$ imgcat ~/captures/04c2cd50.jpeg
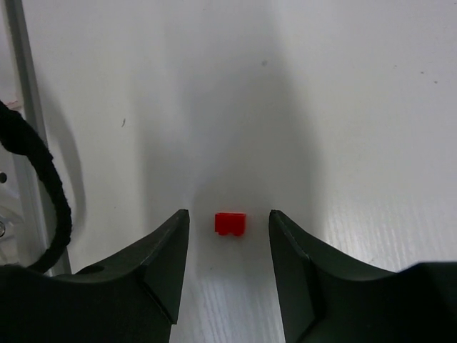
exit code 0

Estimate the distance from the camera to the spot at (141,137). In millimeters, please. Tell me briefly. Depth: 164 mm.
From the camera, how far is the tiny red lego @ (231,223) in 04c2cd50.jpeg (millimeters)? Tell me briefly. Somewhere near 151 mm.
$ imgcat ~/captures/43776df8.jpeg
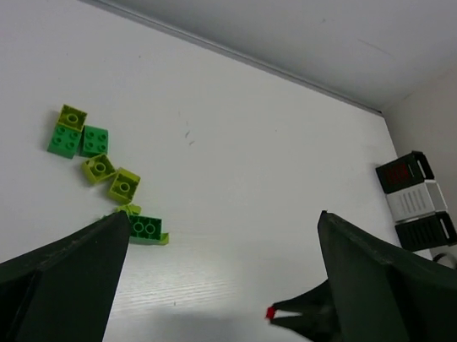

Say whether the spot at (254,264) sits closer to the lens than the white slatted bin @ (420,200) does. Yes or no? Yes
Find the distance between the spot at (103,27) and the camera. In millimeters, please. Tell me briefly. About 564 mm.
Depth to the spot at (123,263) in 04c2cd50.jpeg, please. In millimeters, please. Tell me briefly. 80 mm from the camera.
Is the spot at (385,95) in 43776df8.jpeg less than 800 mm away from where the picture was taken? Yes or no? No
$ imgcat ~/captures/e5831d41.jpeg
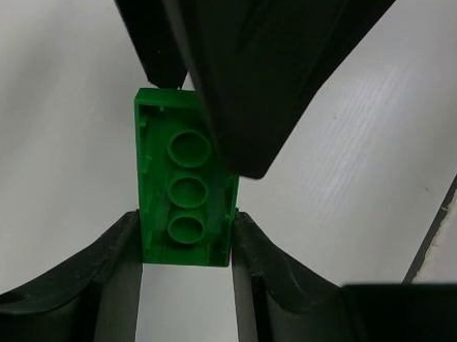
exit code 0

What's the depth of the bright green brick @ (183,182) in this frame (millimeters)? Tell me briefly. Around 129 mm.
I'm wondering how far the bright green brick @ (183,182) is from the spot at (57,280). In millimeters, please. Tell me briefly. Straight line: 55 mm.
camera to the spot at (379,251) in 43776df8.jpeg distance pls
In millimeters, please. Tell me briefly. 93 mm, roughly.
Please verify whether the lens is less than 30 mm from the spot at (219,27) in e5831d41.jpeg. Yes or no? No
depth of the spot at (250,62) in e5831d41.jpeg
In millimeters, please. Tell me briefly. Estimated at 86 mm.
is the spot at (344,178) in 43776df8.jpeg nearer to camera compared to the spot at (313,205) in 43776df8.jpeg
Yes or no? No
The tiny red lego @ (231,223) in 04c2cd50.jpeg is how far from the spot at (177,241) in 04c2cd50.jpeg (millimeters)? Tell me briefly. roughly 41 mm
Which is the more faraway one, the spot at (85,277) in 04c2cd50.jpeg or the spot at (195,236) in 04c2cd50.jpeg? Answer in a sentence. The more distant is the spot at (195,236) in 04c2cd50.jpeg.
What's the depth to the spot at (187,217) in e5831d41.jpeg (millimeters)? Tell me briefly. 137 mm.
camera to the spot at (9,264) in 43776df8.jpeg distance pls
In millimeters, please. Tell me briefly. 91 mm.
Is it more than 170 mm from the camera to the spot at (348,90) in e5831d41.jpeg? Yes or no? Yes
